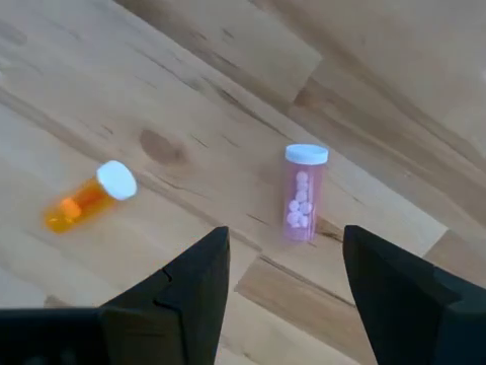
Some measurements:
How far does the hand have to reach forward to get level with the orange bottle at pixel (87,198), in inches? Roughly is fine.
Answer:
4 inches
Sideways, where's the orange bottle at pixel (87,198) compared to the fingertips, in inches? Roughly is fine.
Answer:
left 5 inches
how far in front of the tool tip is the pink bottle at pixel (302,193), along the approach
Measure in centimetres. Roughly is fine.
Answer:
11 centimetres
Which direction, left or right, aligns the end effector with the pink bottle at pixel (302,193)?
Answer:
right
